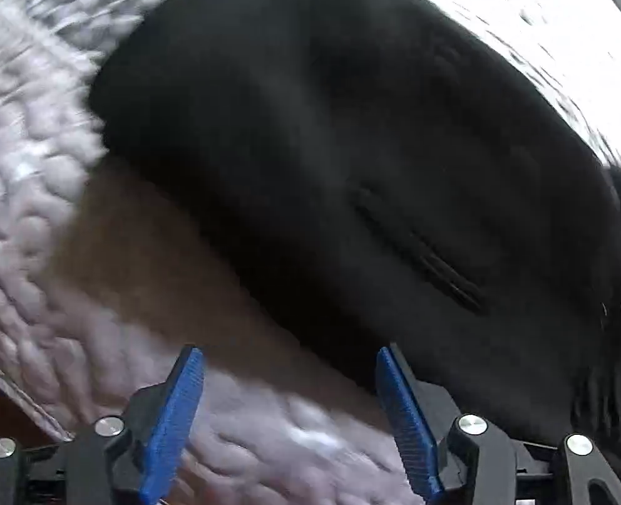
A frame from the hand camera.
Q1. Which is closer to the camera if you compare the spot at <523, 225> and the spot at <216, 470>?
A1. That's the spot at <216, 470>.

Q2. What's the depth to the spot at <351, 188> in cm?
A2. Roughly 15.7 cm from the viewpoint.

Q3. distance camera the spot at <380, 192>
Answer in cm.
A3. Approximately 16.3 cm.

